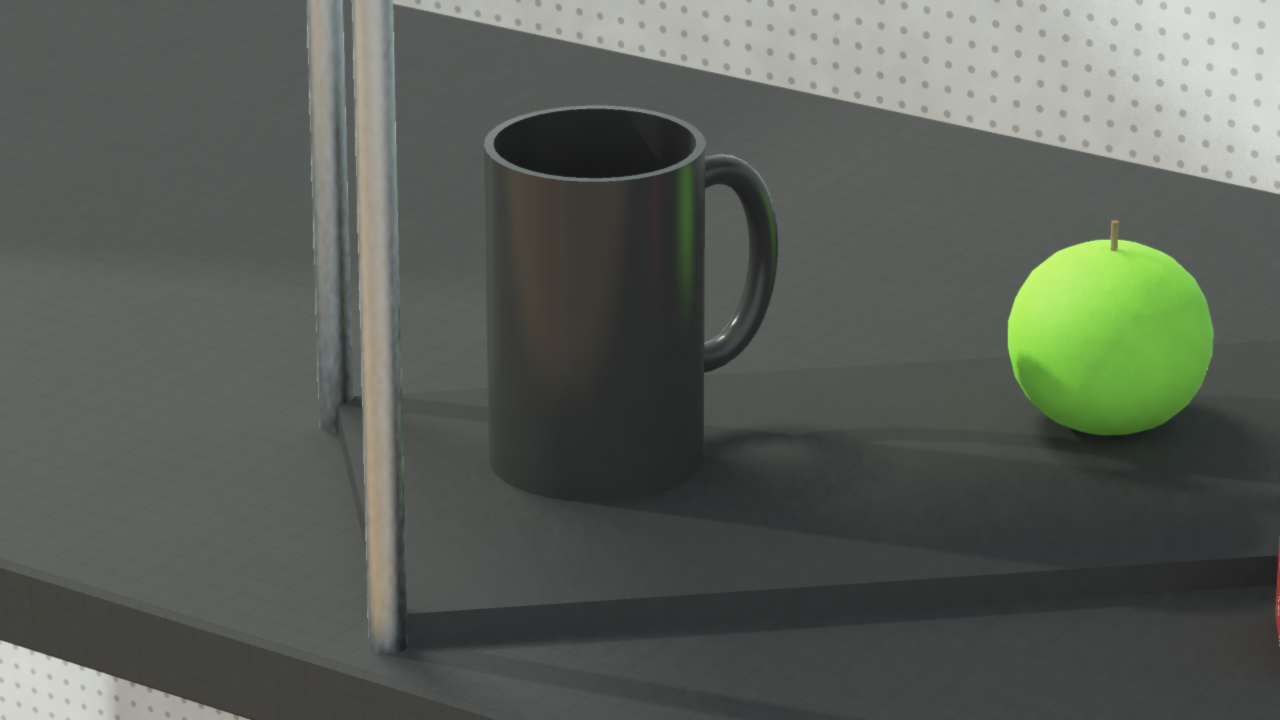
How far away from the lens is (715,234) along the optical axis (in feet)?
5.83

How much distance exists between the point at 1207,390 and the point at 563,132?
0.806 feet

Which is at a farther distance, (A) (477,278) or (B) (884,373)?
(A) (477,278)

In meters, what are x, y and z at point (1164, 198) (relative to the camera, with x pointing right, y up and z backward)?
(0.204, 0.063, -1.812)

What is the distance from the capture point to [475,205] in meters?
1.81

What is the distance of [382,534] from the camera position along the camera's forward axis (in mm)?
1429

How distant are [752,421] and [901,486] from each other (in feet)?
0.24

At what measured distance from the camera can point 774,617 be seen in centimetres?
146.8

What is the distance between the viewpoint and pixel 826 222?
5.867 feet

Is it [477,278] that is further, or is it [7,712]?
[7,712]

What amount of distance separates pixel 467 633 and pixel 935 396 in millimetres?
229

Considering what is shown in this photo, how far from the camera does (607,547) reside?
1.49 metres

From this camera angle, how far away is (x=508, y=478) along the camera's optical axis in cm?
153.7

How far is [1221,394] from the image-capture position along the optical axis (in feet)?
5.27

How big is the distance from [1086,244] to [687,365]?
0.15 m

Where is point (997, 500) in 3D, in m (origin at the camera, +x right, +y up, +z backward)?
(0.117, -0.046, -1.525)

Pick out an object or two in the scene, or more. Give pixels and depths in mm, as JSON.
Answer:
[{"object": "mug", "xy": [607, 298], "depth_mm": 1497}]

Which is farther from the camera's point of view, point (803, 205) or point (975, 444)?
point (803, 205)
